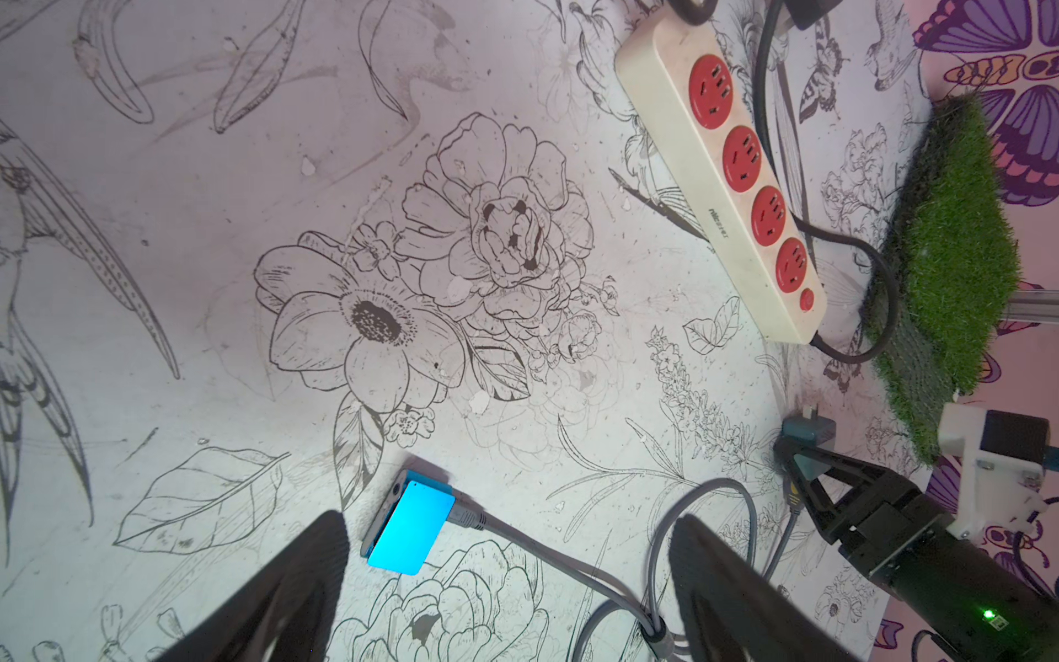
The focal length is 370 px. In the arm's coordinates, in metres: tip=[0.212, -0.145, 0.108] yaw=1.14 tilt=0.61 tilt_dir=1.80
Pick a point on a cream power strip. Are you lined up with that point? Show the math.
Cream power strip: at (674, 74)
Spot straight below the gripper: (413, 414)
Gap right in the image ≈ 0.138 m
Gap up in the image ≈ 0.165 m
Image right, in the arm's axes = (cos(yaw), sin(yaw)) = (cos(1.14), sin(1.14)) = (0.418, 0.909)
Image up, in the arm's axes = (-sin(yaw), cos(yaw)) = (-0.909, 0.418)
Move = gap right × image right + gap up × image up = 0.138 × (0.418, 0.909) + 0.165 × (-0.909, 0.418) = (-0.092, 0.194) m
Goal = tip + move = (0.212, -0.145) + (-0.092, 0.194) = (0.120, 0.049) m
Distance to move = √((-0.092)² + 0.194²) = 0.215 m
Lined up (within 0.02 m)? 0.215 ≥ 0.02, so no
